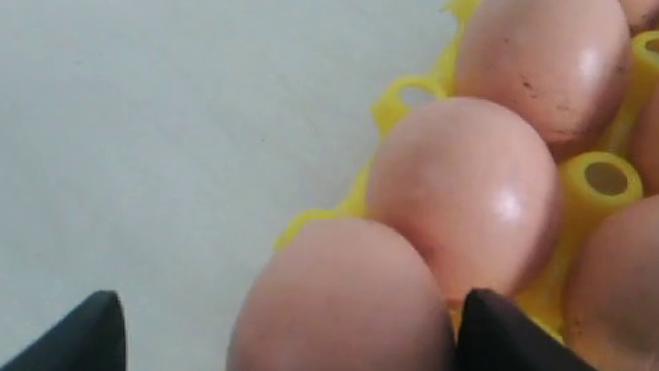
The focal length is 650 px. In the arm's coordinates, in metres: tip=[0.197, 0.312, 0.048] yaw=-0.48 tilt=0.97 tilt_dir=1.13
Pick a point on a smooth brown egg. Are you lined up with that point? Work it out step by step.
Smooth brown egg: at (643, 288)
Spot straight below the gripper: (292, 335)
Offset right in the picture ≈ 0.063 m
Offset up in the picture ≈ 0.008 m
Picture right, in the arm's axes = (cos(yaw), sin(yaw)) = (cos(-0.48), sin(-0.48)) = (0.887, -0.462)
Picture up, in the arm's axes = (-sin(yaw), cos(yaw)) = (0.462, 0.887)
Move = offset right · picture right + offset up · picture up = 0.063 · (0.887, -0.462) + 0.008 · (0.462, 0.887) = (0.060, -0.022) m
New position = tip + move = (0.197, 0.312) + (0.060, -0.022) = (0.257, 0.290) m
Distance to move = √(0.060² + (-0.022)²) = 0.064 m
Lined up (within 0.02 m)? 0.064 ≥ 0.02, so no
